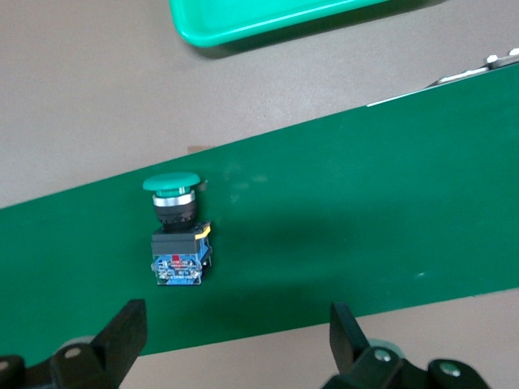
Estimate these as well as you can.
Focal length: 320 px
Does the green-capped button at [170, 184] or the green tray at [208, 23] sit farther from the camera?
green tray
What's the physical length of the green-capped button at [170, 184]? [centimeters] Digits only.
3.9
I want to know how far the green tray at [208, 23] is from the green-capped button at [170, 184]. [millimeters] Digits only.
169
